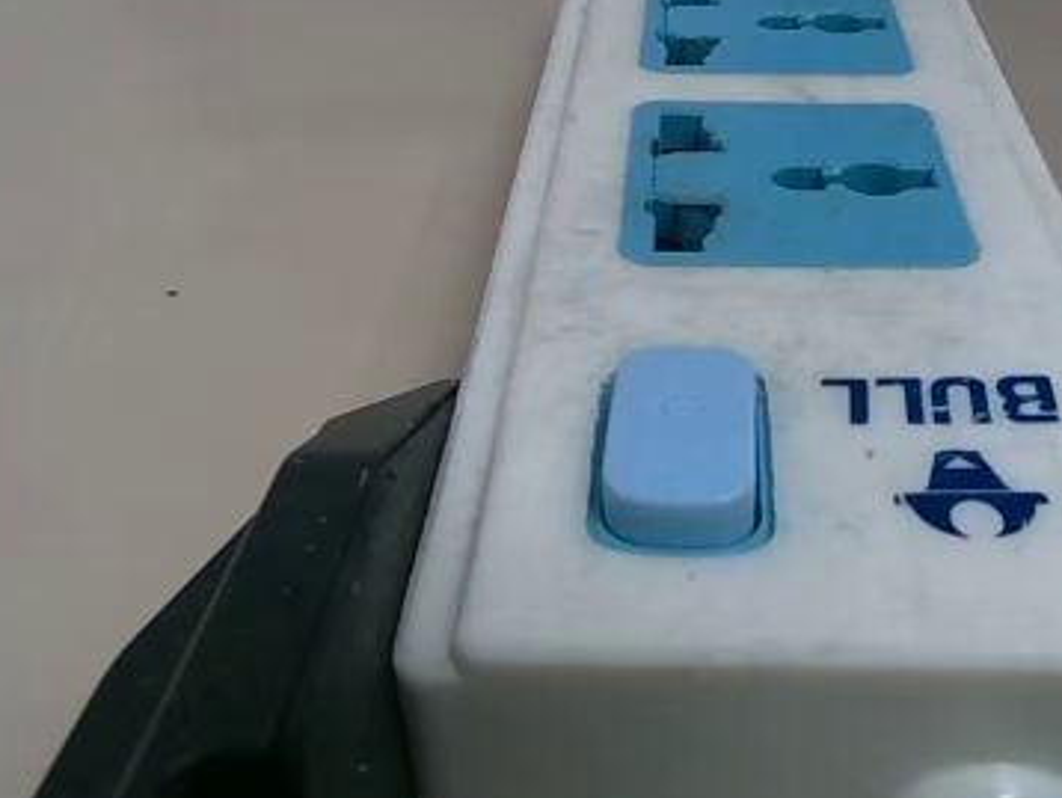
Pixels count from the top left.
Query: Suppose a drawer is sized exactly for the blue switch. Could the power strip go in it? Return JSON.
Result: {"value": "no"}
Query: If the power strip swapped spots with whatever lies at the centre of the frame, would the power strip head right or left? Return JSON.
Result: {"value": "left"}
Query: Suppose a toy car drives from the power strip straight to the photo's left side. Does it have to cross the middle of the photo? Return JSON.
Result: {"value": "yes"}
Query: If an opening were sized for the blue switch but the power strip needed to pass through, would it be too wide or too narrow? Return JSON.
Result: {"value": "too narrow"}
